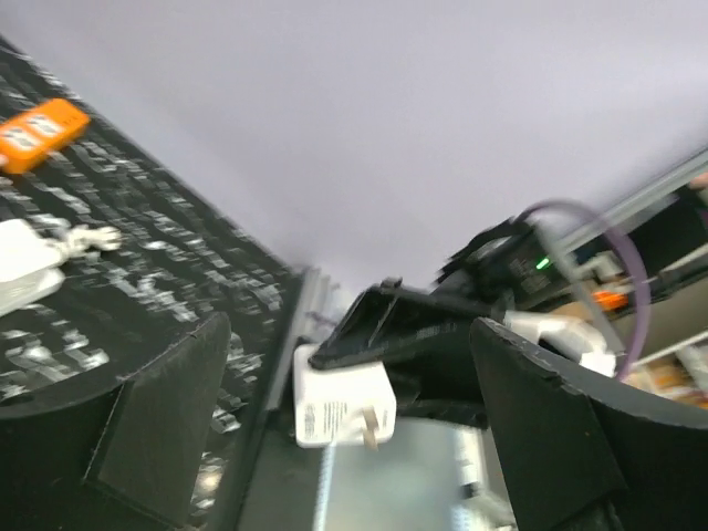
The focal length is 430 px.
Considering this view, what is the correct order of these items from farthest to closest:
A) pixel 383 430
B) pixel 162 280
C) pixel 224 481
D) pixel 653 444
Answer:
1. pixel 162 280
2. pixel 224 481
3. pixel 383 430
4. pixel 653 444

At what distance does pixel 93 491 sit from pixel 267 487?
22.52 inches

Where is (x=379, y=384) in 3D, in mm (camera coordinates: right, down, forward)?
(14, 64, 242)

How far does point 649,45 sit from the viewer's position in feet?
2.144

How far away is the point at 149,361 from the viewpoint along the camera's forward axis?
0.096 metres

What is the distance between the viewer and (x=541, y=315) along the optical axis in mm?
295

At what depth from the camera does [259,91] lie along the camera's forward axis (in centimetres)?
74.8

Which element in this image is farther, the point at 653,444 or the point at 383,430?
the point at 383,430

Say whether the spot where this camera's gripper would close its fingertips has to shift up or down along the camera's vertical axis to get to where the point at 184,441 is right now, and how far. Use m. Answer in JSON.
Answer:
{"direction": "down", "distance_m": 0.024}

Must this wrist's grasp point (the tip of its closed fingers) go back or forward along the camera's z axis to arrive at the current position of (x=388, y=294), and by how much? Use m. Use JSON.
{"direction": "forward", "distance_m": 0.150}

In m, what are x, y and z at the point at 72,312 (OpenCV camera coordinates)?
(-0.343, 0.052, 0.517)

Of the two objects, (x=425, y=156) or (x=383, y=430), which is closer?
(x=383, y=430)

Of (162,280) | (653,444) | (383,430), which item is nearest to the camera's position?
(653,444)

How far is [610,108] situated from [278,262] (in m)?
0.657

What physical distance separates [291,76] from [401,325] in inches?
23.13

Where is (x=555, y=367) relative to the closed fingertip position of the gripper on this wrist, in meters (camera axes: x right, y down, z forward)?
(0.047, 0.003, -0.053)

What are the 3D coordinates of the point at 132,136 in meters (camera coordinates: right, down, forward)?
(-0.401, -0.239, 0.767)

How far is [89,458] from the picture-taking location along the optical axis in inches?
2.68

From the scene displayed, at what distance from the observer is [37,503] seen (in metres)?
0.061

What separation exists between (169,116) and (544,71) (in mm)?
652

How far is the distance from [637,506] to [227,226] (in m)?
0.818

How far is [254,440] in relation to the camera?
1.991 ft

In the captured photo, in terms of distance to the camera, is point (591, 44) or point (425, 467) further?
point (425, 467)

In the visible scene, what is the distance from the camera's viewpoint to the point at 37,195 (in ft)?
1.862

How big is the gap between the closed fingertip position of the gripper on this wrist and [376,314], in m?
0.152

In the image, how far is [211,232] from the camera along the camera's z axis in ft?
2.560

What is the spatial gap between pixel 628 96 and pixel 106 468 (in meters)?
0.856
